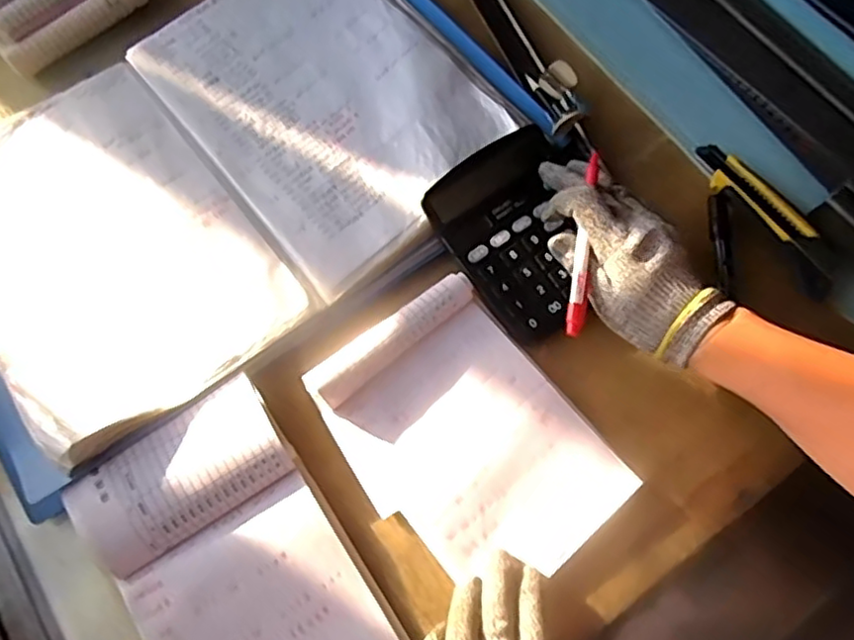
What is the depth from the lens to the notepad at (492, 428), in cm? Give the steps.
Edge pixels: (363, 333), (566, 563)
True size across the view ≈ 21.6 cm
Size in pixels = sqrt((566 - 363)^2 + (563 - 333)^2) = 307 px
Focal length ≈ 640 px
Distance = focal length * true size / size in pixels = 640 * 21.6 / 307 = 45.0 cm
